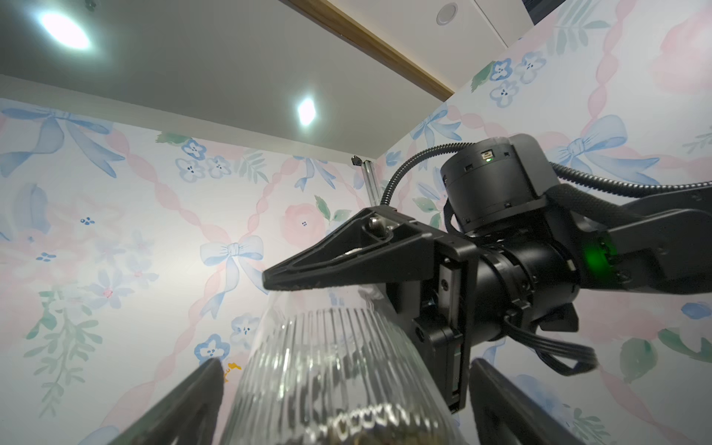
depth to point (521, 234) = 18.2 cm.
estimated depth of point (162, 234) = 51.6 cm.
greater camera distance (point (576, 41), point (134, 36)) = Point (134, 36).
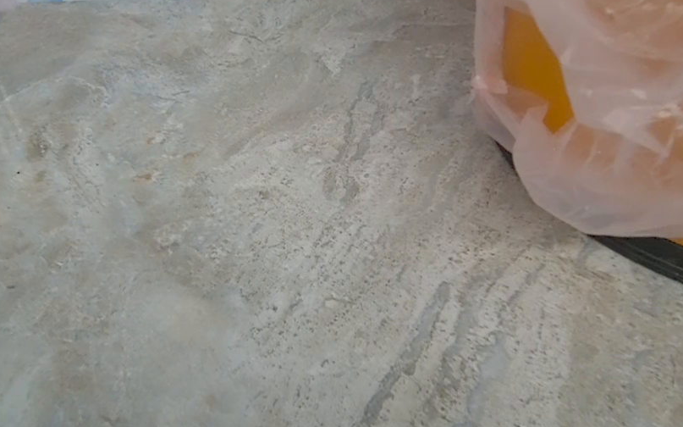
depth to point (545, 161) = 23.0 cm.
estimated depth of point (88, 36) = 38.4 cm.
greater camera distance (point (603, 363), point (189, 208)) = Point (189, 208).
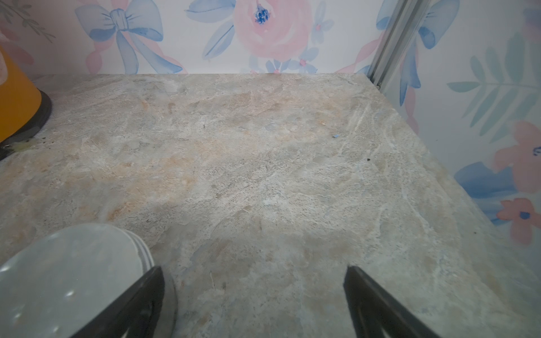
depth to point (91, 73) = 38.9 cm.
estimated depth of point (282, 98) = 33.0 cm.
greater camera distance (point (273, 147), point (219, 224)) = Point (273, 147).
